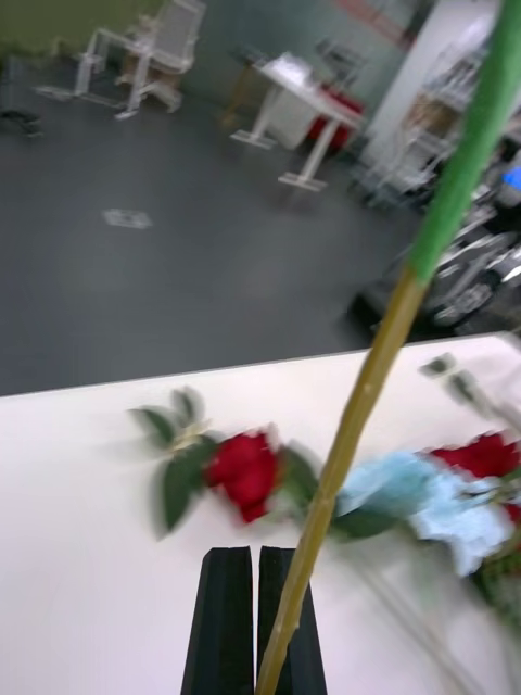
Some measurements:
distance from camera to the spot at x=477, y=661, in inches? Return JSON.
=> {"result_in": 16.3}
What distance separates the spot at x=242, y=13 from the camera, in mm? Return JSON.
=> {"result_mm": 4758}
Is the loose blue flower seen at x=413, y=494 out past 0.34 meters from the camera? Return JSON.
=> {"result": true}
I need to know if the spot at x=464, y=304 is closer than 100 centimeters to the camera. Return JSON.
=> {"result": false}
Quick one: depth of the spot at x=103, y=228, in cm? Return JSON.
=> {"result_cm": 231.1}
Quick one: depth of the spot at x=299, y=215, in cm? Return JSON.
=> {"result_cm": 380.3}
